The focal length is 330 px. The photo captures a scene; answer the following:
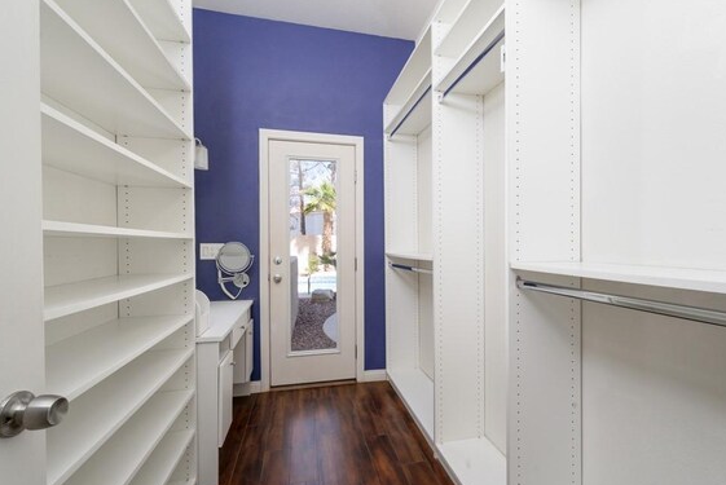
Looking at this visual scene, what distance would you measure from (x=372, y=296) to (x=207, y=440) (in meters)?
1.63

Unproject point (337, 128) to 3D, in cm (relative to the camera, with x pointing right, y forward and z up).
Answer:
(-21, 292, 99)

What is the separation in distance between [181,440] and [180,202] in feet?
3.60

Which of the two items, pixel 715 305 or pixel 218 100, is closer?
pixel 715 305

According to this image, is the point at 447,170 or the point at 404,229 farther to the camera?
the point at 404,229

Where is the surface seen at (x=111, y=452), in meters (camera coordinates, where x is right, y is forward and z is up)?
(-0.87, 1.19, -0.73)

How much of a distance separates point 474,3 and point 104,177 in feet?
5.76

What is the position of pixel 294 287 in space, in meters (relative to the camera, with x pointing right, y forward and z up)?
(-0.57, 2.86, -0.39)

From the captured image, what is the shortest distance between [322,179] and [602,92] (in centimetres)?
214

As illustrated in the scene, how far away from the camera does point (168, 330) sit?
1.35m

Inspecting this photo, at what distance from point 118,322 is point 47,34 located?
110 cm

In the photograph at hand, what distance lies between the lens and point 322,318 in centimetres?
291

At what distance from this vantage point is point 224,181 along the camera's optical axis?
109 inches

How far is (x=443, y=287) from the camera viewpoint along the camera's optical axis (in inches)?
72.7

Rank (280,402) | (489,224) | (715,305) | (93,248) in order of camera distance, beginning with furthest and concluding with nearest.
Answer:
(280,402), (489,224), (93,248), (715,305)

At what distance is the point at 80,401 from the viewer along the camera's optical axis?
44.7 inches

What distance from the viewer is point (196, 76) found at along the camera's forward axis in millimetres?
2749

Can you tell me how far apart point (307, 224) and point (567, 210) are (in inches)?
82.6

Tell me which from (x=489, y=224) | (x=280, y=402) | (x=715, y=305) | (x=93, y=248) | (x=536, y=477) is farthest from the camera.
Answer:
(x=280, y=402)

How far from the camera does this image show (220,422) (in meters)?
1.72

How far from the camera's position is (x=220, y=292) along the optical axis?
8.95 feet

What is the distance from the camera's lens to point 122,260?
1553 mm

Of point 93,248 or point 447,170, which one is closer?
point 93,248
